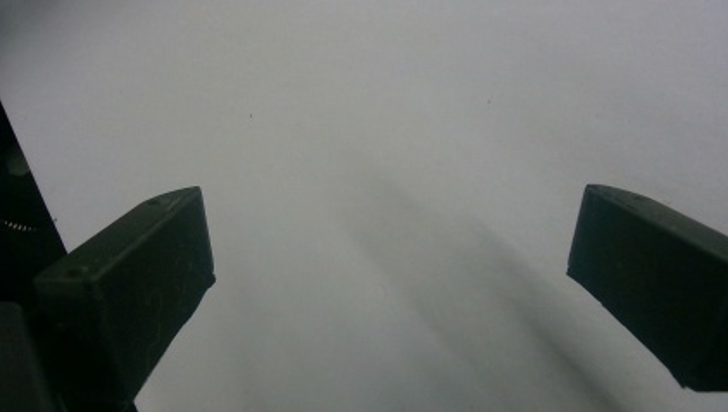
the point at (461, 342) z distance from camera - 12.6 centimetres
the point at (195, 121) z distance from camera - 19.4 centimetres
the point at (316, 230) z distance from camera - 15.4 centimetres
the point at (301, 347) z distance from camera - 13.9 centimetres
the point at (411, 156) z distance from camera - 15.6 centimetres
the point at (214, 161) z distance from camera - 18.1 centimetres
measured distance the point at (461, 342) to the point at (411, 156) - 7.4 centimetres
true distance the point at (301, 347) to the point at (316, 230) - 4.5 centimetres
